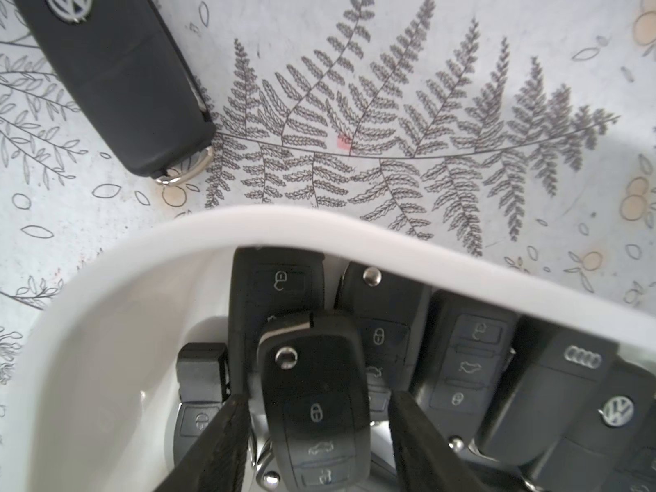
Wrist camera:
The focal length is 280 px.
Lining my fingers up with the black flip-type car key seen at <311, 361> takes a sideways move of 0.1cm to the left.
